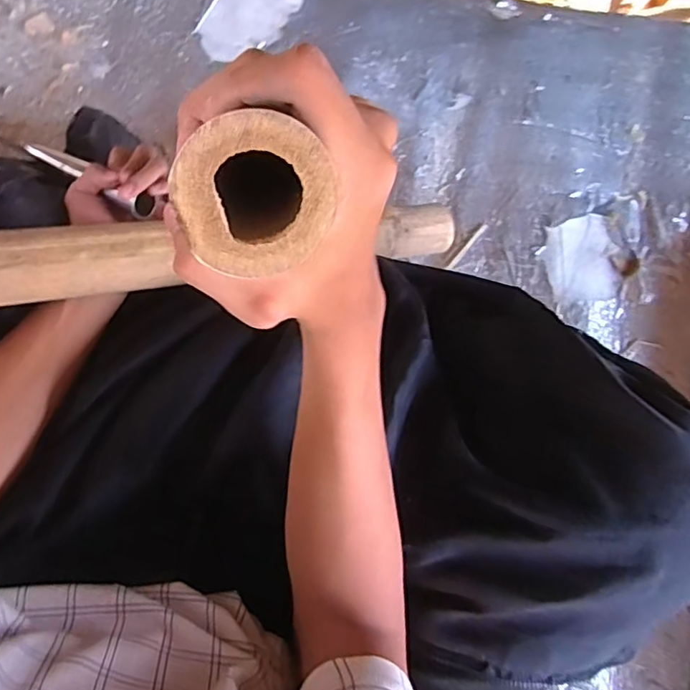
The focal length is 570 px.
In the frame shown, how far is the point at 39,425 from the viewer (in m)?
0.422

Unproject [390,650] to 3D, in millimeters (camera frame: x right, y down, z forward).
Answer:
(24, 200, 396)

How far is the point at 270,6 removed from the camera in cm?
71.3

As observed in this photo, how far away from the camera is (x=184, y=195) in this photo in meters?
0.194

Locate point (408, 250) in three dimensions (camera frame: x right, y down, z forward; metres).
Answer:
(0.060, -0.104, 0.632)

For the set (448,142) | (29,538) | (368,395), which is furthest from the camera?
(448,142)

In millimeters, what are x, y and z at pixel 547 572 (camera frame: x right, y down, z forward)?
(131, 154, 428)

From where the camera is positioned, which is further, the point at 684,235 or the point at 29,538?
the point at 684,235

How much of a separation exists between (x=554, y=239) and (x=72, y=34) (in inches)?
25.27

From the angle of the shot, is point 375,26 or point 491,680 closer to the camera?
point 491,680

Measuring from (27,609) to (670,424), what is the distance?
0.462 meters

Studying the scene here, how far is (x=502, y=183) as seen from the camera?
715 millimetres

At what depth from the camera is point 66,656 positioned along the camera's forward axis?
34.0cm

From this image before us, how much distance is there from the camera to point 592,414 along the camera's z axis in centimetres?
45.4

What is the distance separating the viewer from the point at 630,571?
433mm

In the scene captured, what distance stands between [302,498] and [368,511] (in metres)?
0.042

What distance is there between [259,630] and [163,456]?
0.145 metres

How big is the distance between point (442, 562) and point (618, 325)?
38.5 cm

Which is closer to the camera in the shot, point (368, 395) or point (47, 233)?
point (368, 395)

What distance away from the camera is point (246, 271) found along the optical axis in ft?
0.693

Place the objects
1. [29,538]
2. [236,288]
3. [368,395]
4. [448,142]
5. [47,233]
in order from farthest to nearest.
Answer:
[448,142] > [47,233] > [29,538] > [368,395] > [236,288]

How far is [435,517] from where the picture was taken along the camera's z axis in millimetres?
439

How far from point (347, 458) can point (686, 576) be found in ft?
0.869
